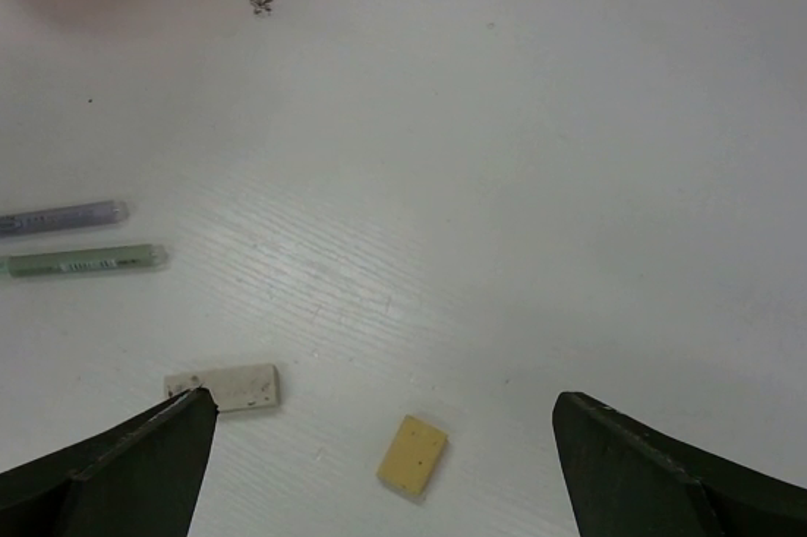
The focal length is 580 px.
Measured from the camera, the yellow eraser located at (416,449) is 26.4 centimetres away.
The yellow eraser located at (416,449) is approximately 2.2 centimetres in width.
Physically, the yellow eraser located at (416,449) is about 3.2 centimetres in length.
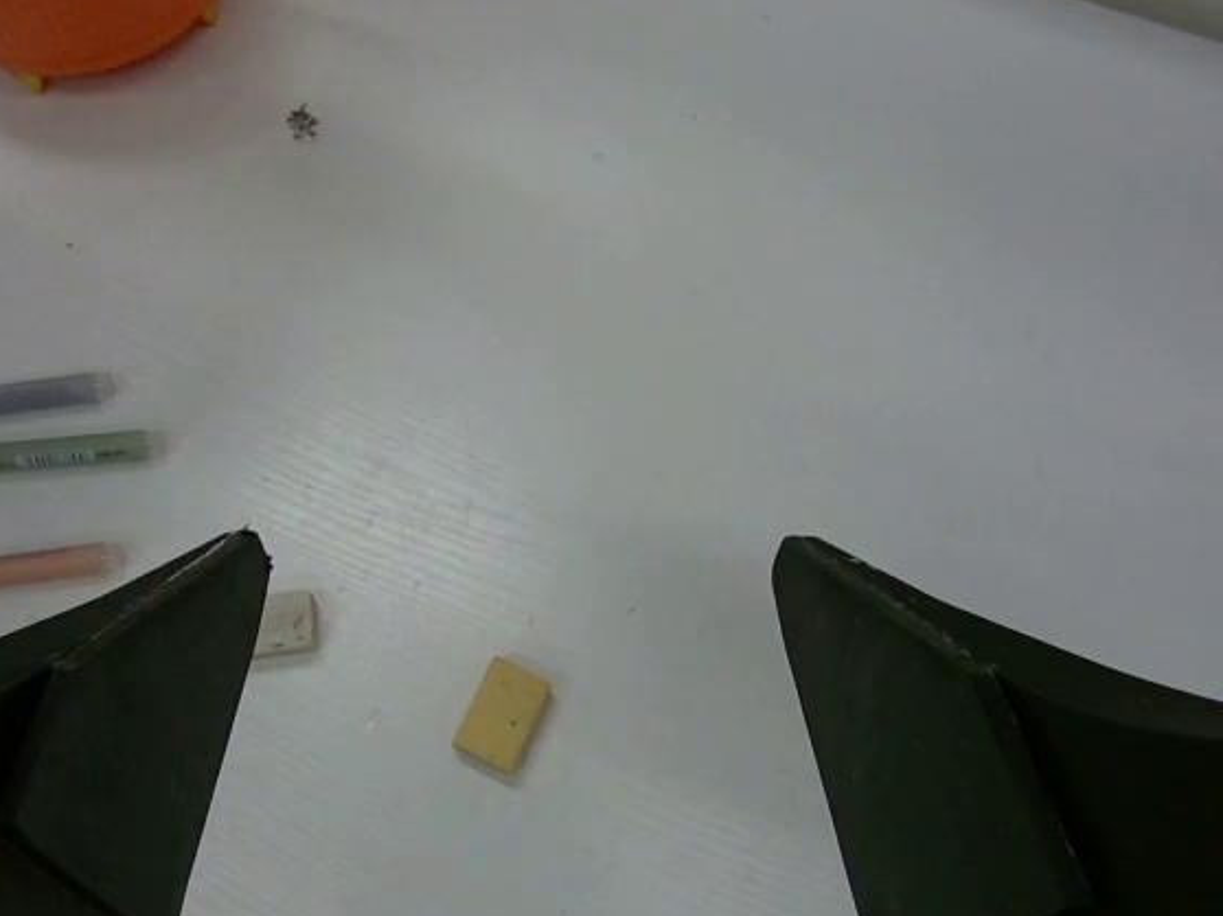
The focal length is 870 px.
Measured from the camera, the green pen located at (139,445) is 32.7 centimetres away.
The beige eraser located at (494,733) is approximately 2.2 centimetres in width.
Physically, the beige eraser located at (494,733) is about 3.2 centimetres in length.
